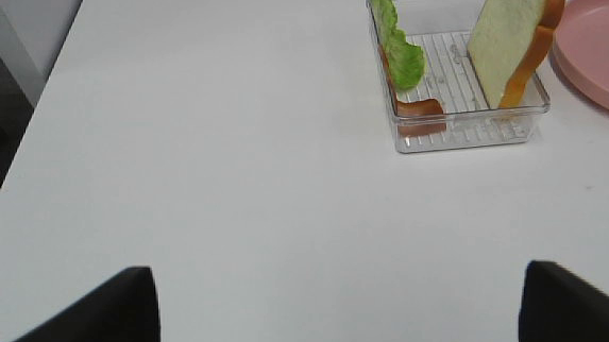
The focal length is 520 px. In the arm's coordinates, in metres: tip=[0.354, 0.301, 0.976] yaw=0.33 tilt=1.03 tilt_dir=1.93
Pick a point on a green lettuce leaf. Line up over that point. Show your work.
Green lettuce leaf: at (405, 55)
Spot straight below the gripper: below the image
Offset right in the image ≈ 0.057 m
Offset up in the image ≈ 0.337 m
Image right, in the arm's axes = (cos(yaw), sin(yaw)) = (cos(0.33), sin(0.33)) = (0.946, 0.324)
Image up, in the arm's axes = (-sin(yaw), cos(yaw)) = (-0.324, 0.946)
Move = offset right × image right + offset up × image up = 0.057 × (0.946, 0.324) + 0.337 × (-0.324, 0.946) = (-0.055, 0.337) m
Target = tip + move = (0.354, 0.301) + (-0.055, 0.337) = (0.299, 0.638) m
Distance to move = √((-0.055)² + 0.337²) = 0.341 m
Already lined up (within 0.02 m)? 0.341 ≥ 0.02, so no
